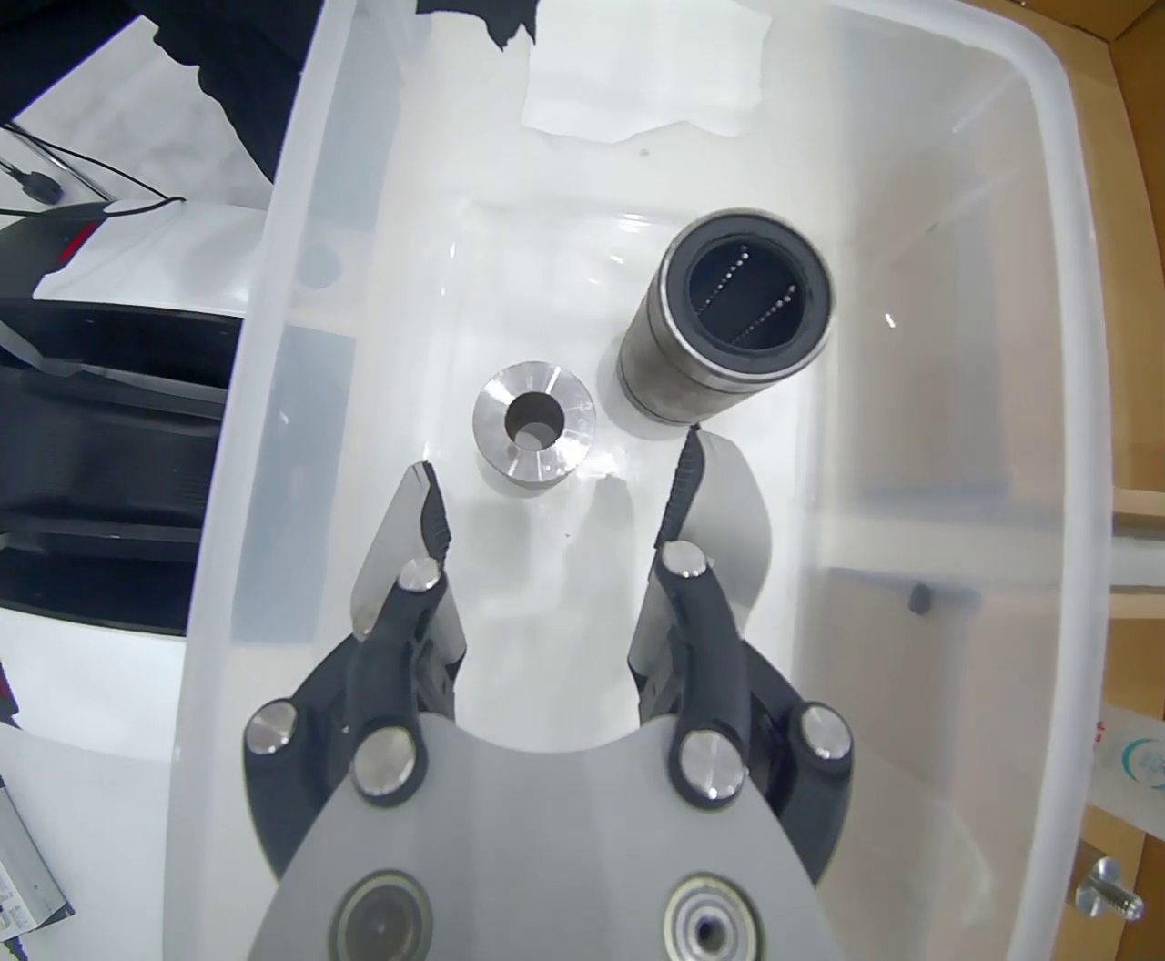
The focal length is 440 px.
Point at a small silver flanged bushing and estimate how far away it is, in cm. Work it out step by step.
Location: (535, 411)
Endpoints: (485, 385), (582, 458)
Size in pixels = sqrt((582 - 485)**2 + (458 - 385)**2) = 121 px
Actual size ~ 3.7 cm
Distance = focal length * actual size / size in pixels = 440 * 3.7 / 121 = 13.5 cm
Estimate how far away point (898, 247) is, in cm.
15.2
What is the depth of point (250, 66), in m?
0.368
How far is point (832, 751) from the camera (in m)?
0.063
